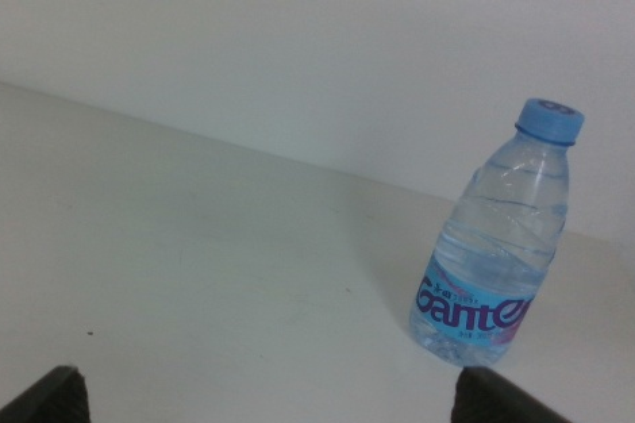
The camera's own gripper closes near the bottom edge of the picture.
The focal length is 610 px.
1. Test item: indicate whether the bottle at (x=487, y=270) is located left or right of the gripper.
right
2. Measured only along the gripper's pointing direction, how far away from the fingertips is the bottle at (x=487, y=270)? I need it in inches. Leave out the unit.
9.0
